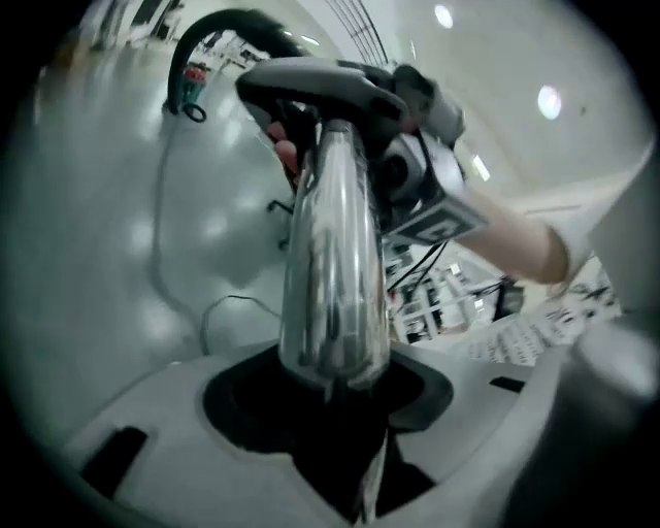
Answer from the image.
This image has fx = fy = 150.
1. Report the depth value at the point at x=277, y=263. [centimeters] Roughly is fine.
around 114 cm
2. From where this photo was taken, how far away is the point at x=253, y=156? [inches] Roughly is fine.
around 55 in
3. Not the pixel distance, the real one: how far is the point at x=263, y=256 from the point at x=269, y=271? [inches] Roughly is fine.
around 5 in
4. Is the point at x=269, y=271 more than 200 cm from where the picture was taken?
no
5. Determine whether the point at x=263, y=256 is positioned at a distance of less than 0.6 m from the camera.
no
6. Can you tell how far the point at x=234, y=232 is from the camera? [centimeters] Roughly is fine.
around 94 cm
